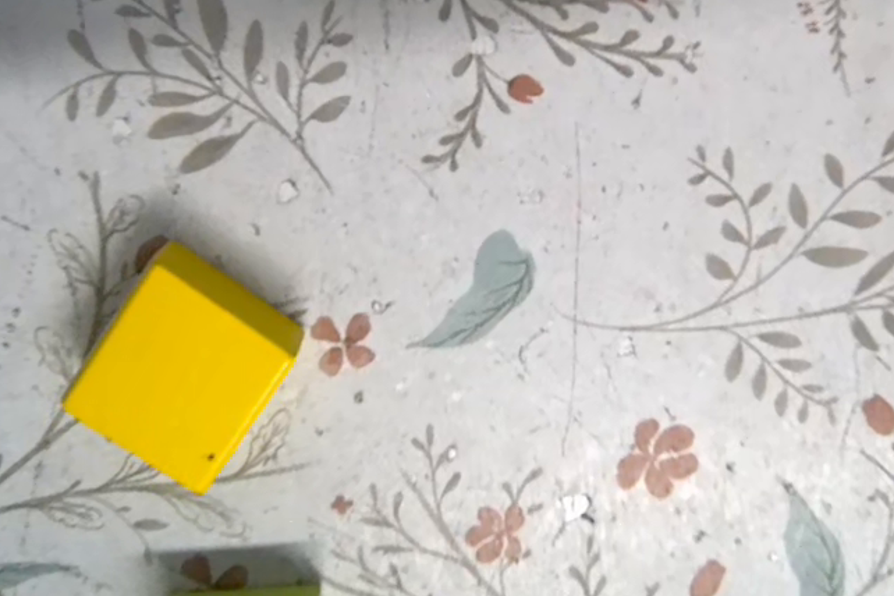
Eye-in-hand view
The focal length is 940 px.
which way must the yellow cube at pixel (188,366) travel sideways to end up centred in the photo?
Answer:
right
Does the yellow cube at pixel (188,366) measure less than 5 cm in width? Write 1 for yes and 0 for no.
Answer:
1
